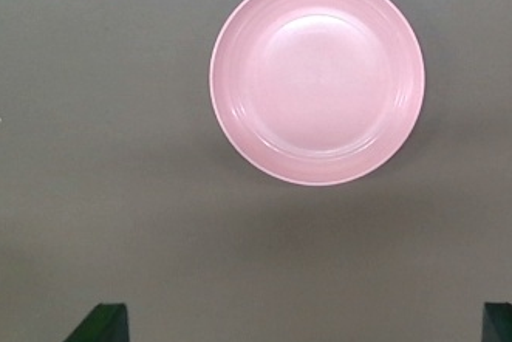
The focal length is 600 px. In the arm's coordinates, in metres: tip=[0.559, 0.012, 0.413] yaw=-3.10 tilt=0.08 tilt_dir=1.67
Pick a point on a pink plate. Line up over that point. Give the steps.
Pink plate: at (317, 79)
Where the gripper would land: (332, 84)
Gap right in the picture: about -0.014 m
Gap up in the picture: about 0.006 m
Picture right, in the arm's axes = (cos(yaw), sin(yaw)) = (cos(-3.10), sin(-3.10)) = (-0.999, -0.042)
Picture up, in the arm's axes = (-sin(yaw), cos(yaw)) = (0.042, -0.999)
Move = gap right * picture right + gap up * picture up = -0.014 * (-0.999, -0.042) + 0.006 * (0.042, -0.999) = (0.014, -0.005) m
Goal = tip + move = (0.559, 0.012) + (0.014, -0.005) = (0.573, 0.007) m
Length of the move = sqrt(0.014^2 + (-0.005)^2) = 0.015 m
Lined up to begin with (within 0.02 m)? 0.015 < 0.02, so yes
